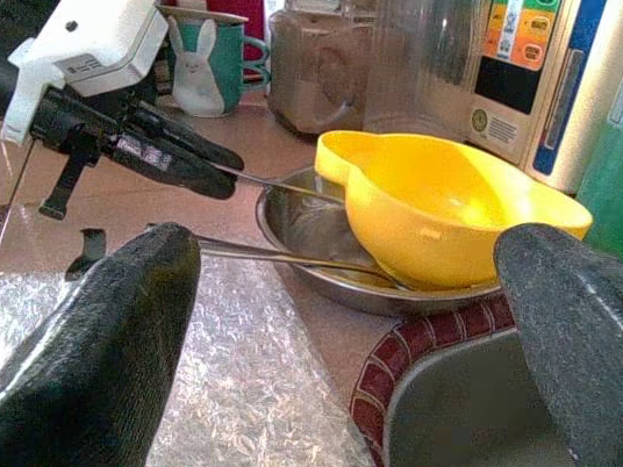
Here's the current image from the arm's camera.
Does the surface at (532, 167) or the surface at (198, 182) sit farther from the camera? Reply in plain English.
The surface at (532, 167) is the more distant one.
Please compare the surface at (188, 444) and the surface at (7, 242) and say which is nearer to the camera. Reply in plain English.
I'd say the surface at (188, 444).
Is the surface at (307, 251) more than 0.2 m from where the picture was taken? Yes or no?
Yes
